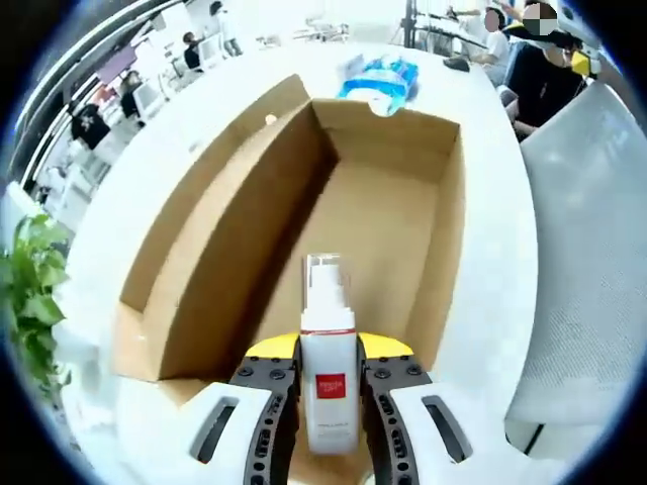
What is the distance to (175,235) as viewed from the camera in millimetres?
226

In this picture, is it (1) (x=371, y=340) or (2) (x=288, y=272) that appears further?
(2) (x=288, y=272)

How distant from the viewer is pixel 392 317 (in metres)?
0.178

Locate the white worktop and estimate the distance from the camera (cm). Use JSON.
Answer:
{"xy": [153, 172], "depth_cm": 34.2}

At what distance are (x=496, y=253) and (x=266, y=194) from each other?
25.0 cm

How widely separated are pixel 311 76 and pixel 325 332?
1.770 feet

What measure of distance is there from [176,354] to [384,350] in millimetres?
144

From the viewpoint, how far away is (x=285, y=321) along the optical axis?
18.9 cm

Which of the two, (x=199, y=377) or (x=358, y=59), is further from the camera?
(x=358, y=59)

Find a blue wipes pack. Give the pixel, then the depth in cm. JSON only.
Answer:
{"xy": [379, 79], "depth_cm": 28.3}

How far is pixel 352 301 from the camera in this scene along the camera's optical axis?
0.189 metres

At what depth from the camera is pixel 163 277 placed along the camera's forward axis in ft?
0.638

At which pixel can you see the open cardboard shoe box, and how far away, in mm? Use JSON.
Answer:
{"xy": [227, 243], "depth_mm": 150}

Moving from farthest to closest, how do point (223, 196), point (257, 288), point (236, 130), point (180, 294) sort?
point (236, 130)
point (257, 288)
point (223, 196)
point (180, 294)

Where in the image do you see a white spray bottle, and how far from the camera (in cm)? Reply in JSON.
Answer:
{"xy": [329, 379], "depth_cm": 8.5}

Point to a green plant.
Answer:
(30, 303)

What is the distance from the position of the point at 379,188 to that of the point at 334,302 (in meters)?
0.171

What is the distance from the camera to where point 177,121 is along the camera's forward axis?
0.436m

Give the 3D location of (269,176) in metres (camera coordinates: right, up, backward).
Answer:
(-0.053, 0.056, -0.174)

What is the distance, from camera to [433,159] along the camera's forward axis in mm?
195

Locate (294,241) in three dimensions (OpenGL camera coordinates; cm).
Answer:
(-3.7, -0.1, -22.1)

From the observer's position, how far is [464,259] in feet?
0.633
